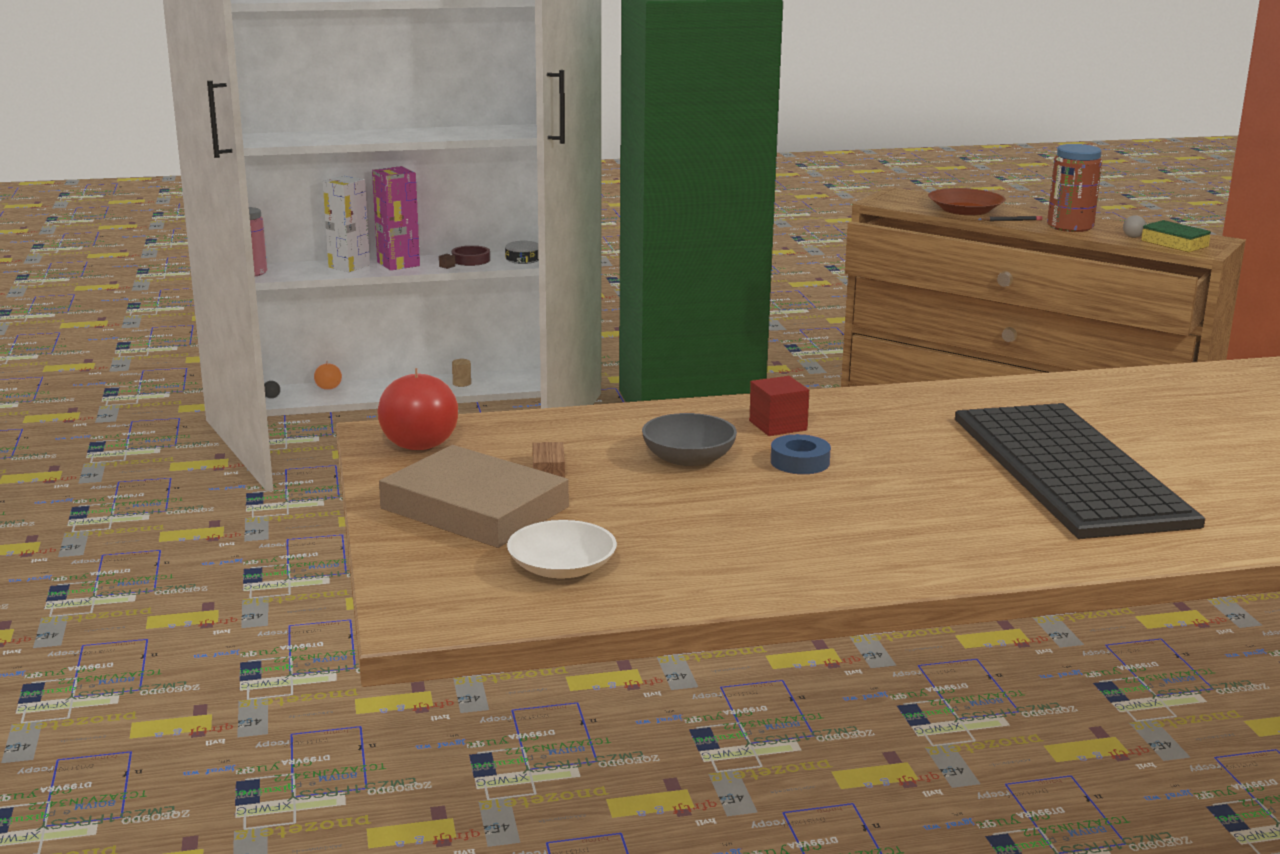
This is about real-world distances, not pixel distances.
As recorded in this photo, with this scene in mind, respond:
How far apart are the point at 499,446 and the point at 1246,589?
75.0cm

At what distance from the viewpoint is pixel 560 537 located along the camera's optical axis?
4.677 ft

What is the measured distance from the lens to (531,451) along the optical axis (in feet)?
5.363

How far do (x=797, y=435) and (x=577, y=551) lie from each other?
1.083 feet

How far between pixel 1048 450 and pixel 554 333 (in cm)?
180.2

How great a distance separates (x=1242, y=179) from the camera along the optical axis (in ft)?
12.551

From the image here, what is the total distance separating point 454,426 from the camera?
1.627 meters

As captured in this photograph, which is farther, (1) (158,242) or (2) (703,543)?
(1) (158,242)

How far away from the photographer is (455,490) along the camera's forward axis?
4.818 ft

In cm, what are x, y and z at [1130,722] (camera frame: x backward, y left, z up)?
(-244.6, -77.2, -46.5)

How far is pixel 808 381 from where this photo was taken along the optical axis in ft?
12.612

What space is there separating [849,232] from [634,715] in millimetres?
1035

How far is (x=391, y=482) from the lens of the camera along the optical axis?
1484 mm

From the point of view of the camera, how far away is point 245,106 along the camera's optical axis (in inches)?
136.98

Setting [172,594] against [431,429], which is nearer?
[431,429]

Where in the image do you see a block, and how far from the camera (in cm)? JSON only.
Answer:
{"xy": [549, 457], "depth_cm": 157.3}

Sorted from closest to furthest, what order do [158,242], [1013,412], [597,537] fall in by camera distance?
[597,537], [1013,412], [158,242]

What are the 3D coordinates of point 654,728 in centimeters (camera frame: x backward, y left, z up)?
(-241.7, -2.3, -46.9)
